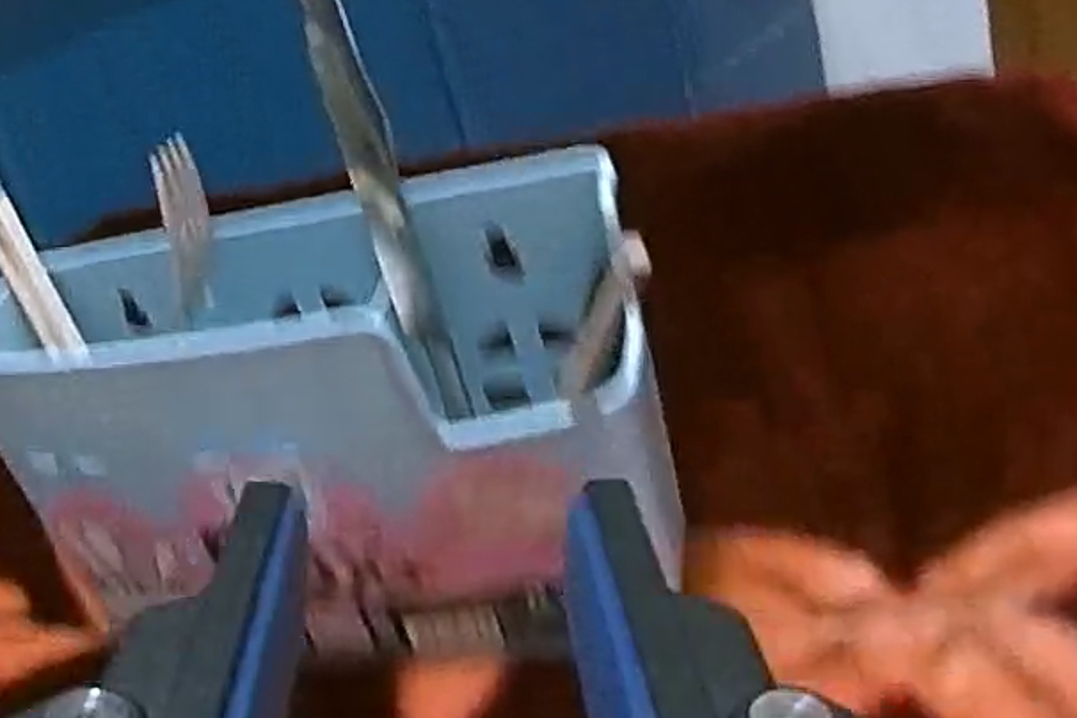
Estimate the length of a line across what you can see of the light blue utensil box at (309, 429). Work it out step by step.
Physical size ≈ 13.1 cm
Edges: (266, 210), (355, 655)
Size in pixels = √((355 − 266)² + (655 − 210)²) = 454 px
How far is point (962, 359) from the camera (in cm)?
32.8
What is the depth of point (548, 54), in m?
1.216
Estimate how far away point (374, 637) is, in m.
0.295
